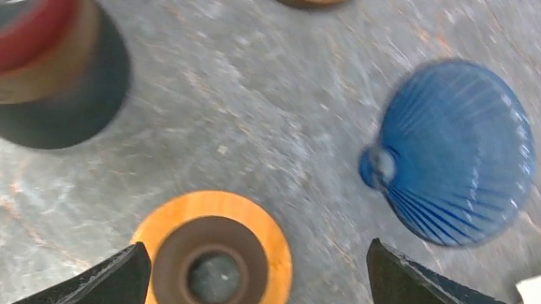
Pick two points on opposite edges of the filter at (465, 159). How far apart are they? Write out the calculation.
Actual size ≈ 8.9 cm
Edge pixels: (384, 115), (528, 193)
Apparent size = √((528 - 384)² + (193 - 115)²) = 164 px
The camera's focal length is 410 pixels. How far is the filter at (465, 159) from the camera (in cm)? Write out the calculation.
Depth = focal length × actual size / apparent size = 410 × 8.9 / 164 = 22.2 cm
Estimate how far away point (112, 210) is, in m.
0.237
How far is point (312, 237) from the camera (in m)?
0.268
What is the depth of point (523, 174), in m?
0.217
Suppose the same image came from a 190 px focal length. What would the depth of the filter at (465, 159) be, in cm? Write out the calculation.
Depth = focal length × actual size / apparent size = 190 × 8.9 / 164 = 10.3 cm
